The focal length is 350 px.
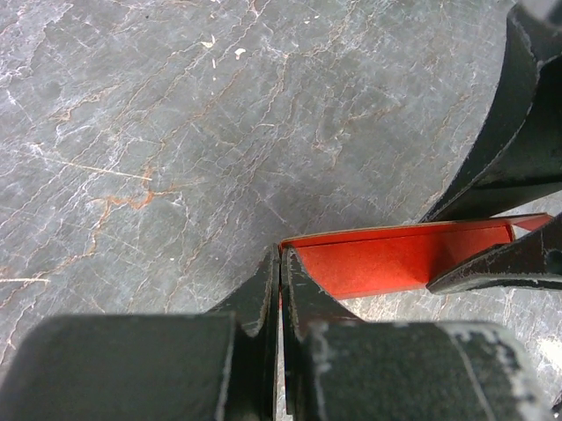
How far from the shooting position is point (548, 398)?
9.43 inches

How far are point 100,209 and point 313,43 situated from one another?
206 millimetres

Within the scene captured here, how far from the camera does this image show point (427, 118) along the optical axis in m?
0.280

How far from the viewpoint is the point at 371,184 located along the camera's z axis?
260mm

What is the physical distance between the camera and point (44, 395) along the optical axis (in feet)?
0.099

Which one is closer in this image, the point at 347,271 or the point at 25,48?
the point at 347,271

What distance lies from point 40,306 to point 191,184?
0.391 ft

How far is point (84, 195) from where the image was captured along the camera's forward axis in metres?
0.231

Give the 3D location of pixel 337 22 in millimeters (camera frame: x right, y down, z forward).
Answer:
(48, -159, 290)

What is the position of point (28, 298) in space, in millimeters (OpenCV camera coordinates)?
(-156, 54, 213)

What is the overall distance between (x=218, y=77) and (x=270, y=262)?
18.9cm

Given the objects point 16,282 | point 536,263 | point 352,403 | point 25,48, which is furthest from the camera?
point 25,48

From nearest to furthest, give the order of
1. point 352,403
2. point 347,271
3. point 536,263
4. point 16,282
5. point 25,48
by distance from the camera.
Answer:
1. point 352,403
2. point 536,263
3. point 347,271
4. point 16,282
5. point 25,48

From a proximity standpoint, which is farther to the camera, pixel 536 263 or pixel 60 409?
pixel 536 263

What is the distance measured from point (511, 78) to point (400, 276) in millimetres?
96

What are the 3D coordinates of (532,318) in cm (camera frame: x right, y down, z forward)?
(18.9, 8.1, 25.3)

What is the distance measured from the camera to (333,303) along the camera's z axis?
88mm

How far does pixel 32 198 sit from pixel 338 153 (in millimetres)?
213

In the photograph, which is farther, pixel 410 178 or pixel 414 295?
pixel 410 178

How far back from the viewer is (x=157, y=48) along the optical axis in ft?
0.861

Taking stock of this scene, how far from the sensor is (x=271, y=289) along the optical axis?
0.099 m

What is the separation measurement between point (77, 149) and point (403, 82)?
10.03 inches

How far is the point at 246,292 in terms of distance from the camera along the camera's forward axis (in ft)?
0.313
